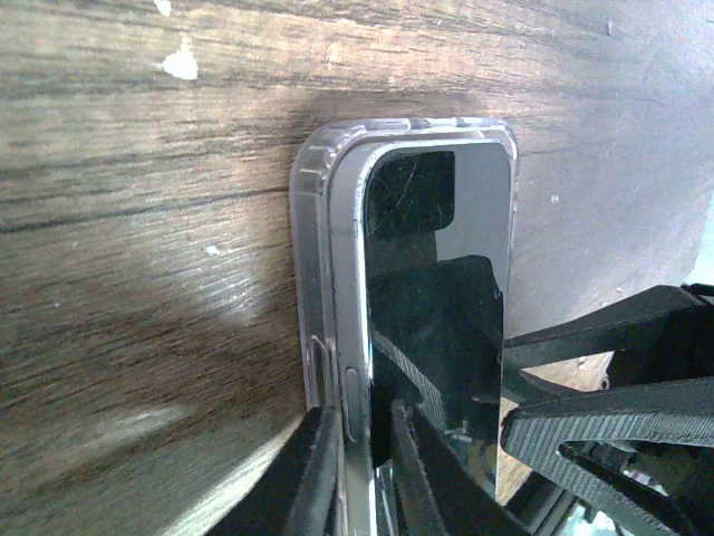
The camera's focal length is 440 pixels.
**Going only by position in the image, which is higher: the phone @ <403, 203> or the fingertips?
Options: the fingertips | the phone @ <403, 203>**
the phone @ <403, 203>

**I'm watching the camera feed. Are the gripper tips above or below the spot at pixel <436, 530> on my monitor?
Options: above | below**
above

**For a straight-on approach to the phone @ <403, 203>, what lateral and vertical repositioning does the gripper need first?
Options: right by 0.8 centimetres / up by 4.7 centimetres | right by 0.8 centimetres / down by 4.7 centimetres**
right by 0.8 centimetres / up by 4.7 centimetres

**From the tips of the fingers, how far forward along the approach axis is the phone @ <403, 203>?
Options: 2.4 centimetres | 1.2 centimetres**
1.2 centimetres

